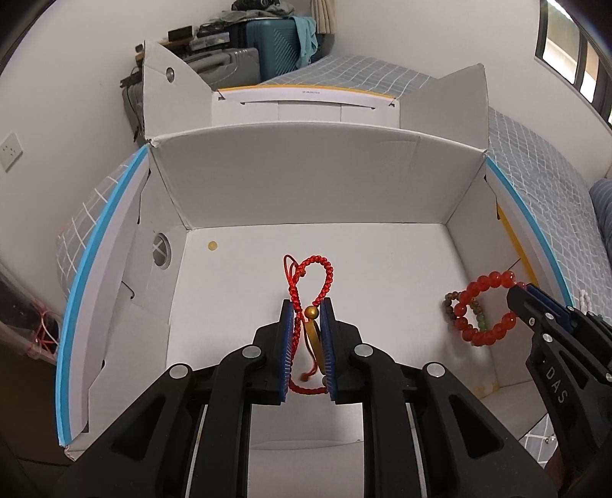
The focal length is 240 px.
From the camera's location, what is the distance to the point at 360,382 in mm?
64

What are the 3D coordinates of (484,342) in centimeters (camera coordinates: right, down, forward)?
(15.7, 7.9, 14.8)

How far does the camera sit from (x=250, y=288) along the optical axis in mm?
214

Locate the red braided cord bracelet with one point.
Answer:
(312, 280)

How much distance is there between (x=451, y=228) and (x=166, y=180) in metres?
0.331

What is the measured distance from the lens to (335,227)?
259mm

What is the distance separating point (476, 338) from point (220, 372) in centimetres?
20.8

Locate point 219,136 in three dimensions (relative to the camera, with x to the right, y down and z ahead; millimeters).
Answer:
(-68, -92, 164)

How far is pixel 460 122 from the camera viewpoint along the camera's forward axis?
212 mm

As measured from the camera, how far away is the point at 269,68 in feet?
2.243

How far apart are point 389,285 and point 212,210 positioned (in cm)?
19.6

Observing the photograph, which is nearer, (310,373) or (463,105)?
(310,373)

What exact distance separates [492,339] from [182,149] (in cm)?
30.6

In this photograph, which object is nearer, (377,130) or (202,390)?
(202,390)

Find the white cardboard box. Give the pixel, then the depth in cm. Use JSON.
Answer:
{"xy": [314, 180], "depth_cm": 21.2}

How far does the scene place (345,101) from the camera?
0.354 meters

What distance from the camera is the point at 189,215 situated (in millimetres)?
230

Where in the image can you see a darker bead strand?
[453, 303]

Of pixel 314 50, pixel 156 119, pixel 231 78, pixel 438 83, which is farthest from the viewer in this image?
pixel 314 50

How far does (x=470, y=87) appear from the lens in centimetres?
17.7
